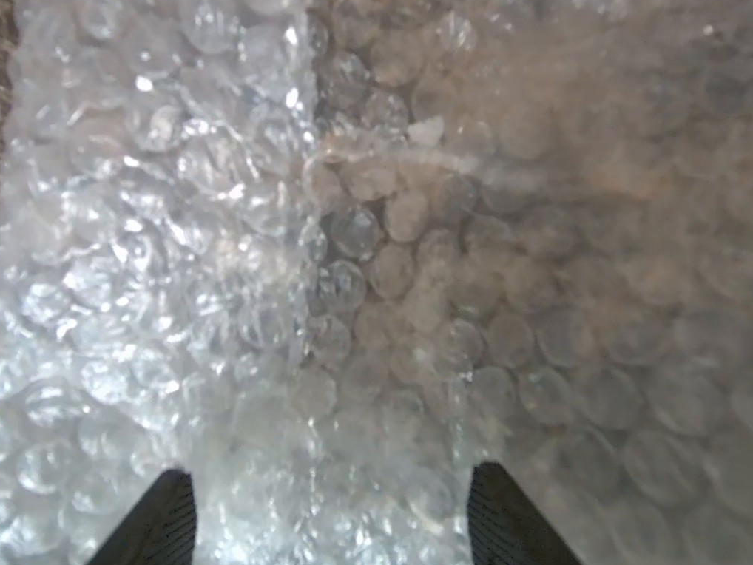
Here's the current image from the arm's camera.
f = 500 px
Determine the axial distance between the fingertips and the bubble wrap sheet @ x=596, y=208. Give it in mm. Answer in JSON.
=> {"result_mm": 22}
Move the end effector until it points at the bubble wrap sheet @ x=596, y=208 — how far in each direction, sideways and vertical? Give it in mm. Answer in JSON. Positive means right and up.
=> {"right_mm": 50, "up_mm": 46}
